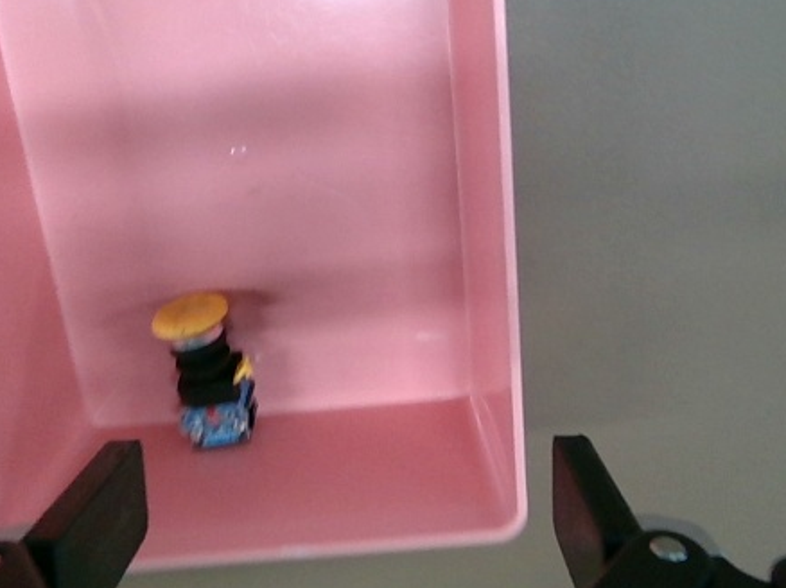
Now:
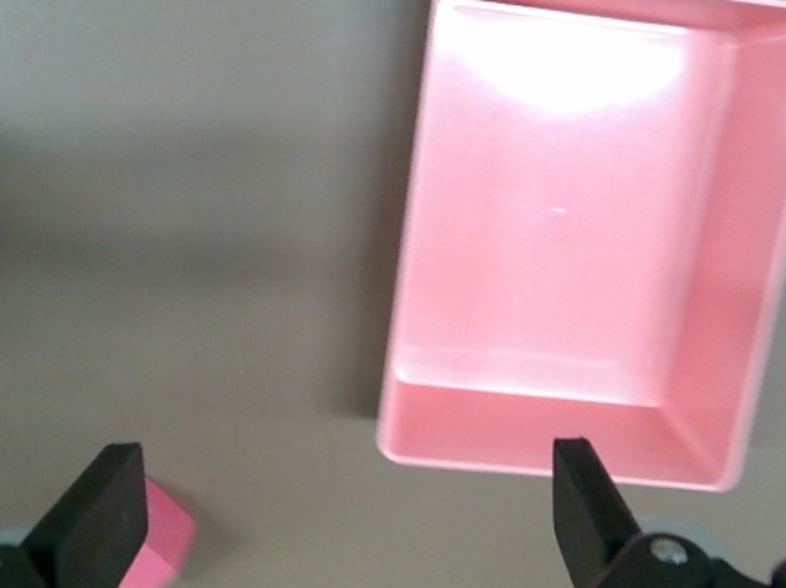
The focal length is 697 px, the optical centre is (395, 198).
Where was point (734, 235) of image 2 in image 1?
[477, 137]
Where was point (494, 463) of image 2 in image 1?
[155, 554]
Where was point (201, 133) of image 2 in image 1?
out of view
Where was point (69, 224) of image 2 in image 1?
out of view
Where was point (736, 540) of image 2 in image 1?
hidden
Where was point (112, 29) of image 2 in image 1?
out of view
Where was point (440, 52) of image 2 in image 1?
out of view
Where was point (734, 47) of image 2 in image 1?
out of view
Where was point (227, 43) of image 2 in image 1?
out of view
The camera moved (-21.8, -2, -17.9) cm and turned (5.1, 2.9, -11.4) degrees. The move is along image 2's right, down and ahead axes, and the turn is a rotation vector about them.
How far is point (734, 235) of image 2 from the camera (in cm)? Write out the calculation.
In image 1: (477, 137)
Lens distortion: small
With the camera's turn undone = (477, 137) rotated by (-5.1, -2.9, 11.4) degrees = (446, 213)
Parallax in x = 446 - 734 = -288 px
Pixels from centre = 446 - 395 = 51 px
Depth = (focal length × move right - pixels from centre × move ahead) / parallax = (697 × (-21.8) - 51 × (-17.9)) / (-288) = (-15194.6 - (-912.9)) / (-288) = -14281.7 / (-288) = 49.6 cm
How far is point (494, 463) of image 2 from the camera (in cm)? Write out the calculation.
In image 1: (155, 554)
Lens distortion: small
With the camera's turn undone = (155, 554) rotated by (-5.1, -2.9, 11.4) degrees = (25, 581)
Parallax in x = 25 - 494 = -469 px
Pixels from centre = 25 - 395 = -370 px
Depth = (focal length × move right - pixels from centre × move ahead) / parallax = (697 × (-21.8) - (-370) × (-17.9)) / (-469) = (-15194.6 - 6623) / (-469) = -21817.6 / (-469) = 46.5 cm
